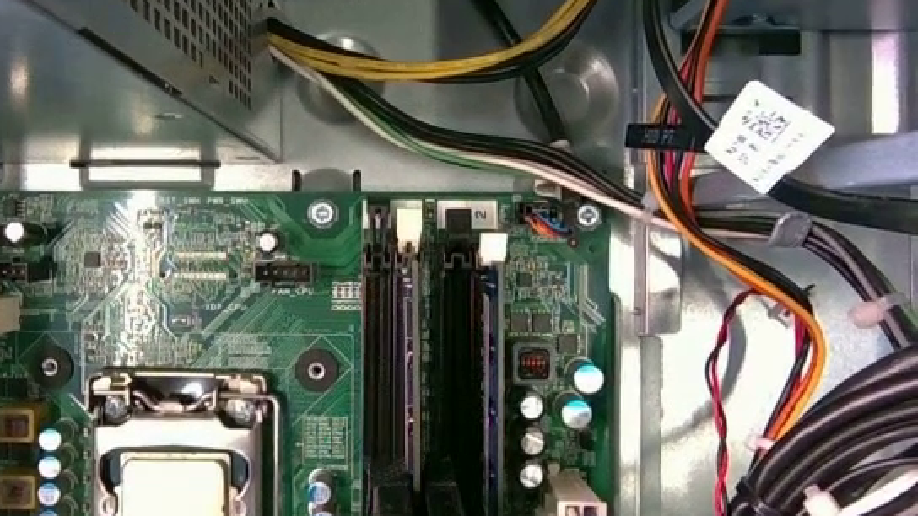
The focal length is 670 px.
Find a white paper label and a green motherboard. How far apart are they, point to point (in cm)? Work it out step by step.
White paper label: at (766, 135), depth ~ 10.2 cm
Green motherboard: at (9, 321), depth ~ 18.2 cm
Gap in the image plane ~ 16.5 cm
Depth gap = 18.2 - 10.2 = 8.0 cm
Straight-line distance = sqrt(gap in the image plane**2 + depth gap**2) = sqrt(16.5**2 + 8.0**2) = 18.3 cm
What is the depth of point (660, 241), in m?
0.19
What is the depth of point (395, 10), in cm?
19.6
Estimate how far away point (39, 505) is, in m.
0.18
